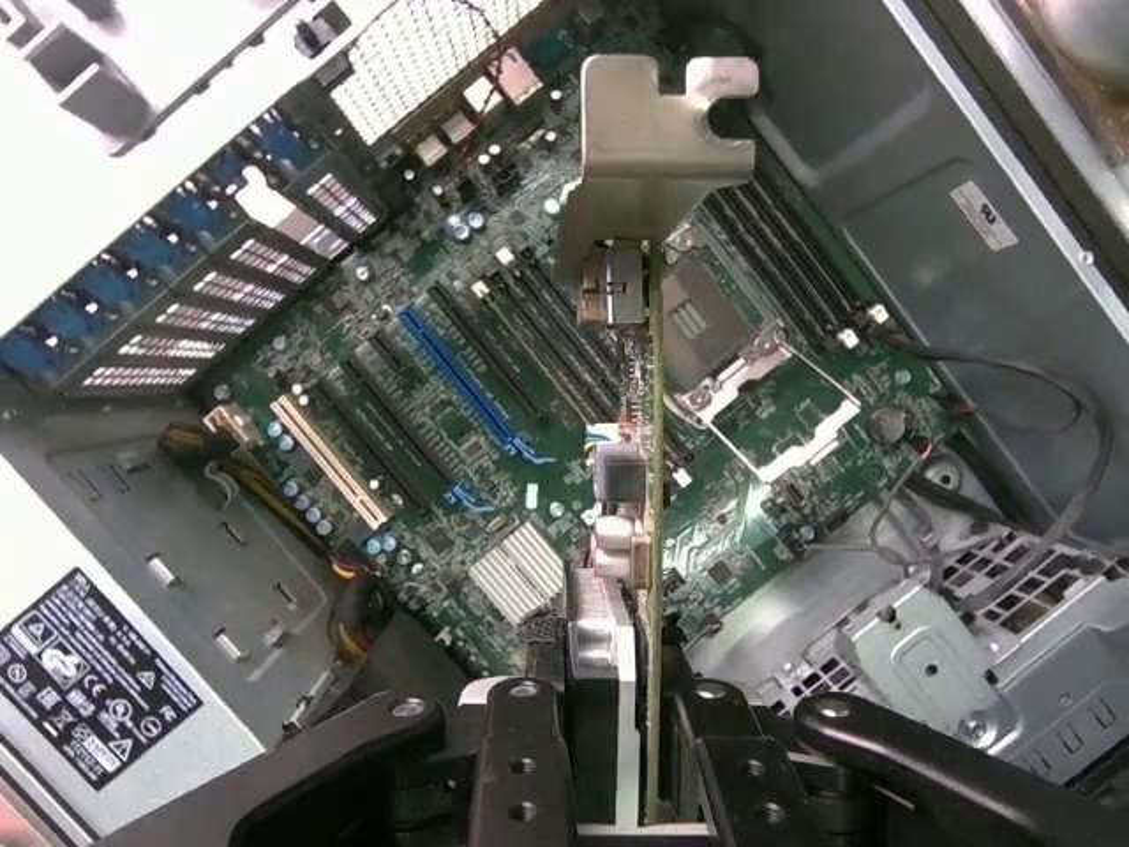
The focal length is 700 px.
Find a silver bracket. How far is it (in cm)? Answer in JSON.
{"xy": [657, 133], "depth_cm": 9.7}
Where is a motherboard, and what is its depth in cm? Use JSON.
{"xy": [441, 283], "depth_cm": 37.0}
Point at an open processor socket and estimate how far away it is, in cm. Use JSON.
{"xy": [747, 374], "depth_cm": 36.9}
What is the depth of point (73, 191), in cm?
38.2
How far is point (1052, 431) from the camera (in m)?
0.327
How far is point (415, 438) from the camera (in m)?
0.372
